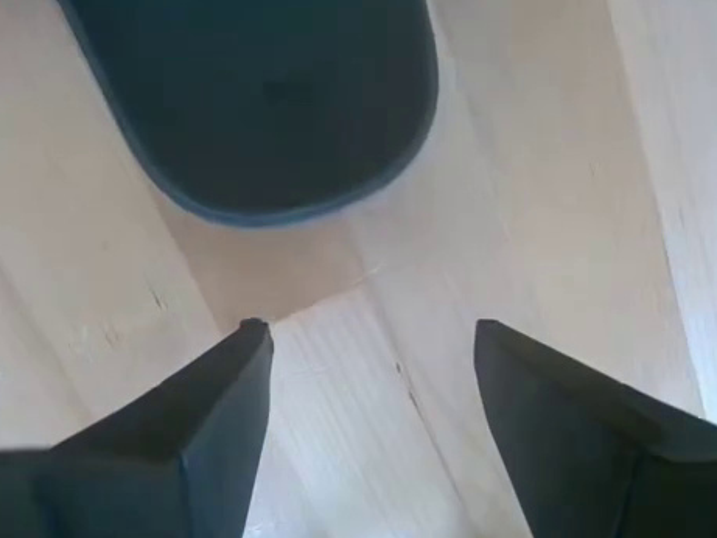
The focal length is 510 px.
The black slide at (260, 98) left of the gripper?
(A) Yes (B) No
(A) Yes
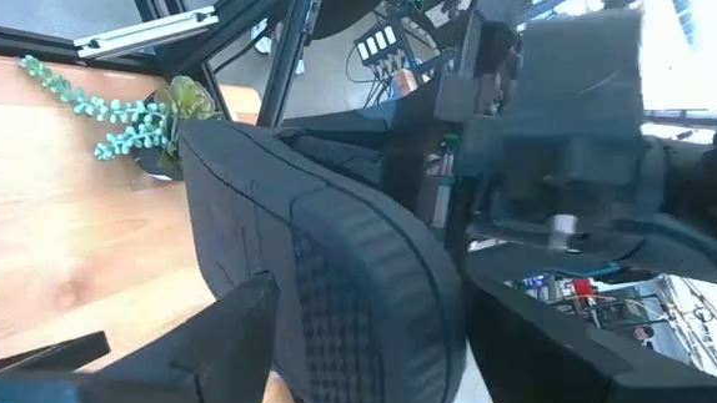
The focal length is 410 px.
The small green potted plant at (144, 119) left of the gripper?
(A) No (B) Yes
(B) Yes
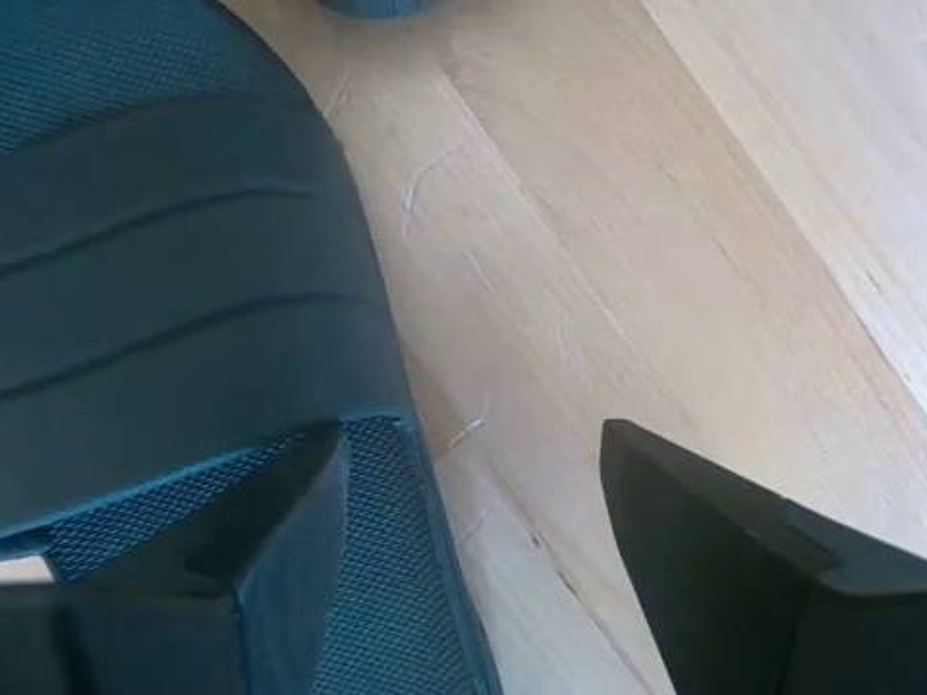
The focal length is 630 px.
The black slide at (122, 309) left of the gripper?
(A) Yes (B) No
(A) Yes
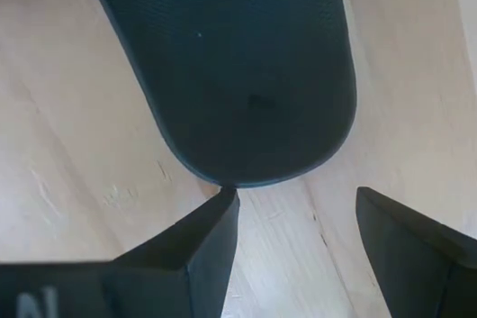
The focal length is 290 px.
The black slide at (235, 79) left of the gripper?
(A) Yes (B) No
(A) Yes
